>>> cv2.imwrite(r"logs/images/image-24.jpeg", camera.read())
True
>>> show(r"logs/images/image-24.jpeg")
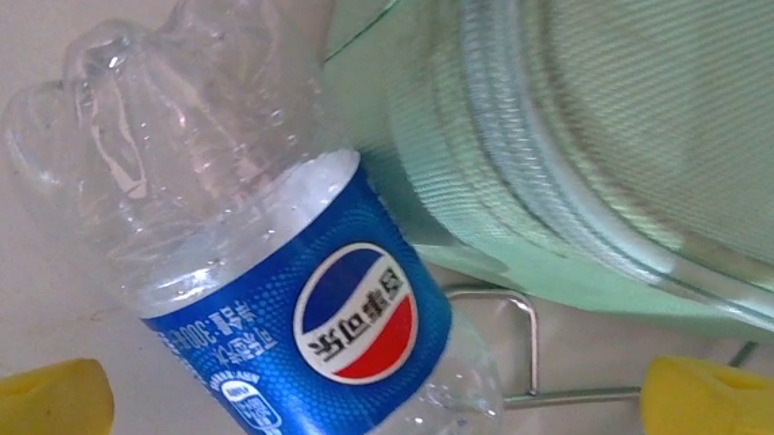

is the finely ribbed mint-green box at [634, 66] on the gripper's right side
Yes

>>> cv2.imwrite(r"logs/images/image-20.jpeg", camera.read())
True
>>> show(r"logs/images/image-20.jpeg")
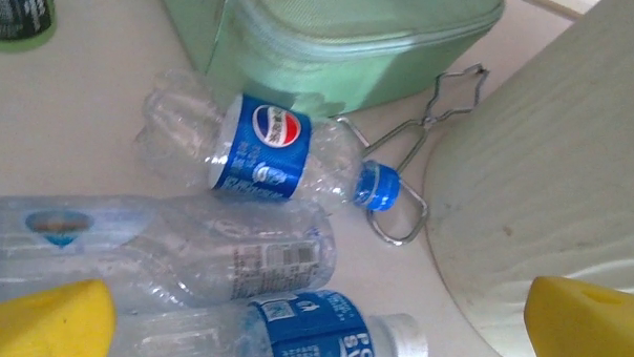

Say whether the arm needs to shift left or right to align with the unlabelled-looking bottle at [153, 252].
Horizontally, the unlabelled-looking bottle at [153, 252] is offset from the gripper to the left.

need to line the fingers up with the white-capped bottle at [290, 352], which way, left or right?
Measured against the claw, the white-capped bottle at [290, 352] lies left.

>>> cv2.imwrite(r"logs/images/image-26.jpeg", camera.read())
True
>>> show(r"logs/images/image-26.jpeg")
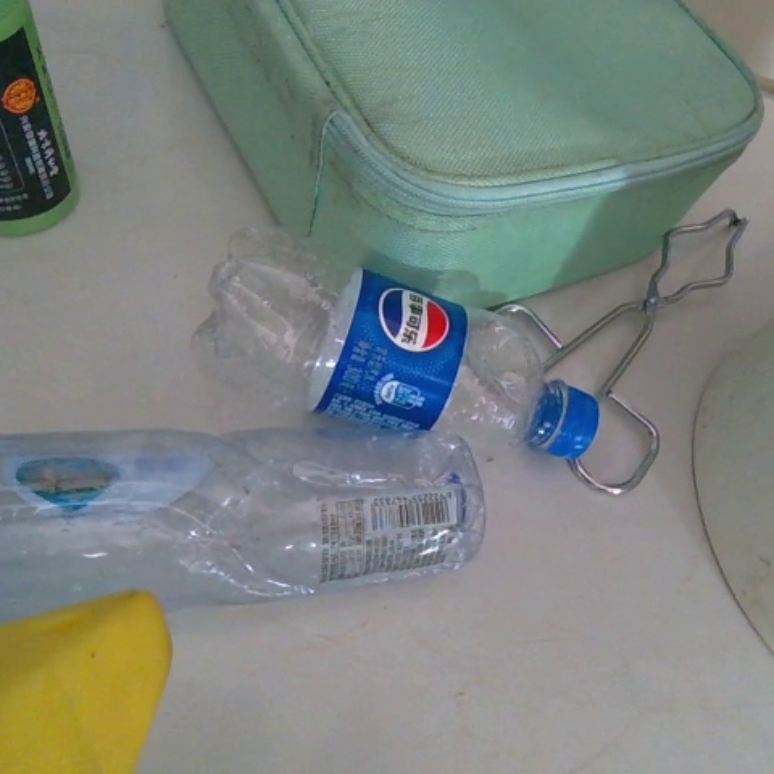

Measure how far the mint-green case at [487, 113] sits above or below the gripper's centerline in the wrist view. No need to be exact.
The up/down offset of the mint-green case at [487, 113] from the tool axis, in the gripper frame, is 0.06 m up.

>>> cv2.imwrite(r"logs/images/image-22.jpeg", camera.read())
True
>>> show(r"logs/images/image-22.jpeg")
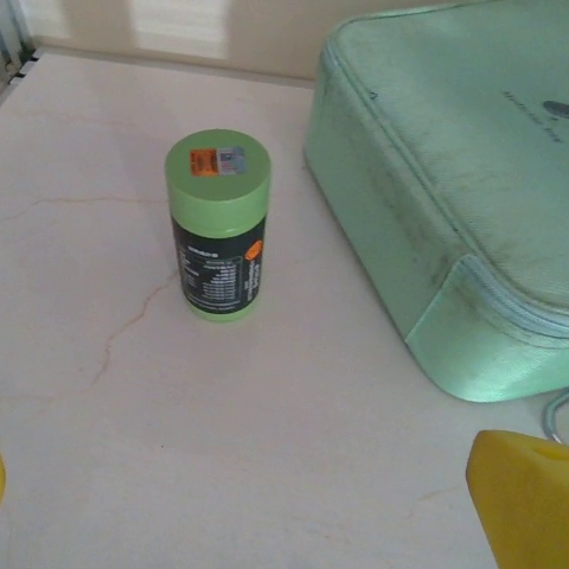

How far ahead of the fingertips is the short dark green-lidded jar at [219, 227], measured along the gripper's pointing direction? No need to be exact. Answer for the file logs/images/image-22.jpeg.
The forward offset of the short dark green-lidded jar at [219, 227] from the gripper's fingertips along the approach axis is 0.14 m.

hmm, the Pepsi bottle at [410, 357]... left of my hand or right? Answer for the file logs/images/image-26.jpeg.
With the gripper as reference, the Pepsi bottle at [410, 357] sits to the left.

